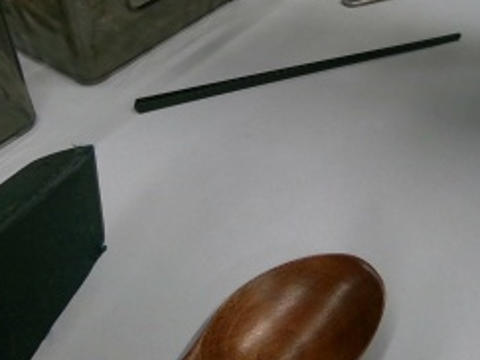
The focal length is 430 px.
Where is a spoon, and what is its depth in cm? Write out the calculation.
Location: (287, 315)
Opposite edges: (216, 311), (382, 311)
Apparent size = 382 - 216 = 166 px
Actual size ~ 5.6 cm
Depth = focal length * actual size / apparent size = 430 * 5.6 / 166 = 14.5 cm
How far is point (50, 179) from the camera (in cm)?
7.3
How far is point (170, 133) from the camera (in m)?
0.220
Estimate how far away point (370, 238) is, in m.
0.187
